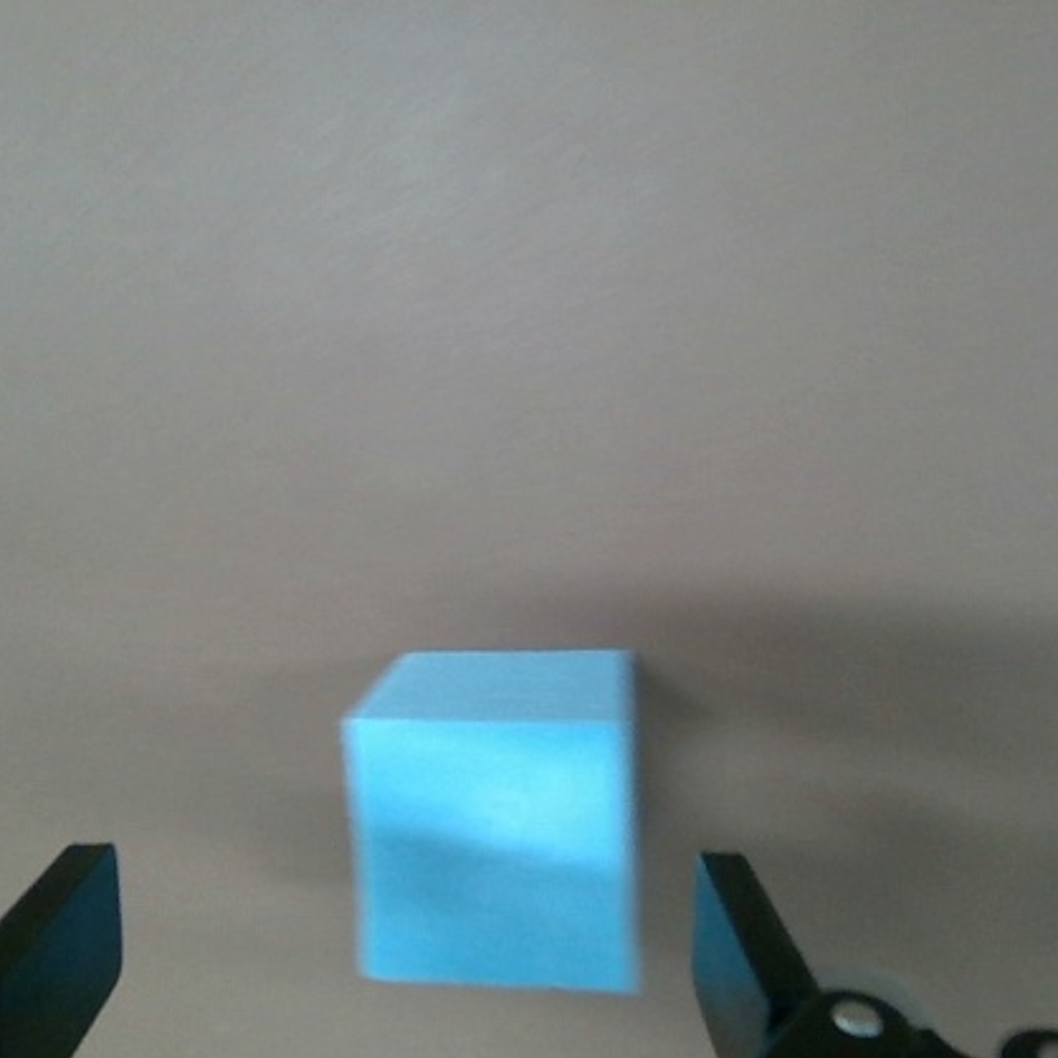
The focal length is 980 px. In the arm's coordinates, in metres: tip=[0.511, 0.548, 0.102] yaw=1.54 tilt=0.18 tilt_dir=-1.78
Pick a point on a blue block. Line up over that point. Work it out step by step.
Blue block: pixel (499, 854)
Spot straight below the gripper: (460, 785)
Error right in the image ≈ 0.008 m
Error up in the image ≈ -0.015 m
Image right, in the arm's axes = (cos(yaw), sin(yaw)) = (cos(1.54), sin(1.54)) = (0.031, 1.000)
Image up, in the arm's axes = (-sin(yaw), cos(yaw)) = (-1.000, 0.031)
Move = error right · image right + error up · image up = 0.008 · (0.031, 1.000) + (-0.015) · (-1.000, 0.031) = (0.015, 0.008) m
New position = tip + move = (0.511, 0.548) + (0.015, 0.008) = (0.526, 0.556) m
Distance to move = √(0.015² + 0.008²) = 0.017 m
Already lined up (within 0.02 m)? 0.017 < 0.02, so yes
